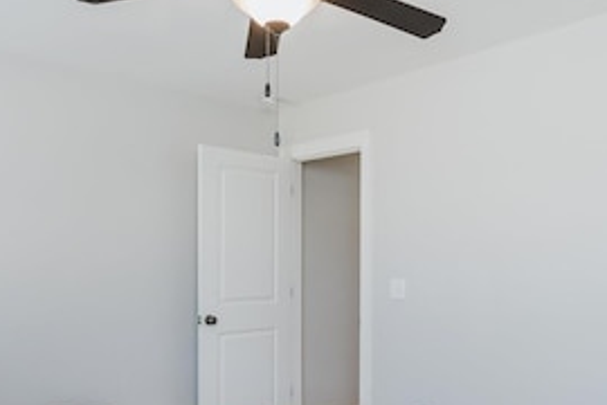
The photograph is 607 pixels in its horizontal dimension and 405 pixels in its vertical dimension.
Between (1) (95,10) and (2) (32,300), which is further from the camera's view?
(2) (32,300)

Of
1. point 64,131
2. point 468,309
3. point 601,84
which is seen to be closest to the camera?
point 601,84

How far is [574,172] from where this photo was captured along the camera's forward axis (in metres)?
2.87

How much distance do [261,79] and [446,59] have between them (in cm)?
112

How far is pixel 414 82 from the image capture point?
12.3ft

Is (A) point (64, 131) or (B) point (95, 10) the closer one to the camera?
(B) point (95, 10)

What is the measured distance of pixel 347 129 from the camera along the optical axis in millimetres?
4194

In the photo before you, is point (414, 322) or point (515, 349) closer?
point (515, 349)

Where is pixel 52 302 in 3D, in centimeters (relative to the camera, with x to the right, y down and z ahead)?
(-136, 58, 381)

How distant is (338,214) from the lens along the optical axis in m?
5.48

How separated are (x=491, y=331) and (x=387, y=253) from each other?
35.1 inches

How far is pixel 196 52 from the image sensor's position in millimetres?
3627

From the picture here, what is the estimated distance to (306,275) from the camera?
525 centimetres

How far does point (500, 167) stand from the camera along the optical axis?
3223 millimetres

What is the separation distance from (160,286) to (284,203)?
98 cm

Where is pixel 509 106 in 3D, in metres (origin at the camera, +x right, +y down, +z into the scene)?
(1.04, -0.47, 3.21)

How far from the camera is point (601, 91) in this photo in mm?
2810

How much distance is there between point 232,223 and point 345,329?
5.51ft

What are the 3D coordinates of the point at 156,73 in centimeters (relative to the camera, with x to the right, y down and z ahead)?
(-80, -70, 403)

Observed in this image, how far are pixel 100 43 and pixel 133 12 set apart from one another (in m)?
0.51

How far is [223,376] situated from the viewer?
13.5 ft

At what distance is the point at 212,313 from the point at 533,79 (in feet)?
7.69

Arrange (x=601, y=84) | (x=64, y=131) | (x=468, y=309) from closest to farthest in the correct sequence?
(x=601, y=84) < (x=468, y=309) < (x=64, y=131)
